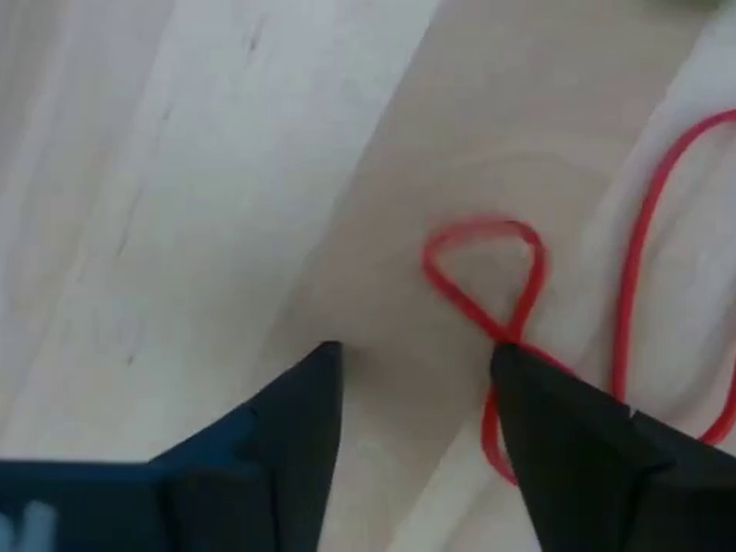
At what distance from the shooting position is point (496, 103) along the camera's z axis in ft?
0.28

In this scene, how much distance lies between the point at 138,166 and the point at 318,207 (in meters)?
0.03

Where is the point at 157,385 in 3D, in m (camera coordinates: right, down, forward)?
(-0.038, 0.020, 0.090)

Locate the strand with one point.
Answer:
[494,437]

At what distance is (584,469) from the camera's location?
2.74 inches

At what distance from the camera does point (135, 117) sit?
3.44 inches

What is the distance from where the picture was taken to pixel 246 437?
64 millimetres

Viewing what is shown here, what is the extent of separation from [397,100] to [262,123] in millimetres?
24

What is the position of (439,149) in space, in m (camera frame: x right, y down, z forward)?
(0.012, -0.022, 0.086)

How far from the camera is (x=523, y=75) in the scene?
8.4 cm

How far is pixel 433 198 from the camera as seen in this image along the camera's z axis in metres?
0.09

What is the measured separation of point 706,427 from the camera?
94 millimetres

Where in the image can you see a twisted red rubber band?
(483, 262)

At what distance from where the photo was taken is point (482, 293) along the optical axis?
0.09 meters

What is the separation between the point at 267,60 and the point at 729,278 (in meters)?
0.09
